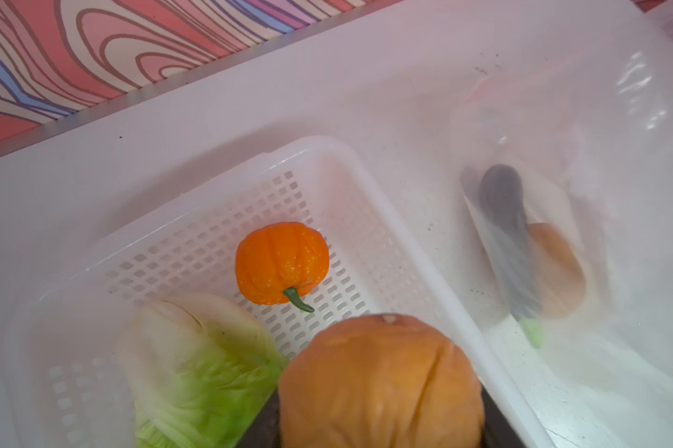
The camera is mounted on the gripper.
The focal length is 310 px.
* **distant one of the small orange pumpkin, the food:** the small orange pumpkin
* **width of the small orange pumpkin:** 77mm
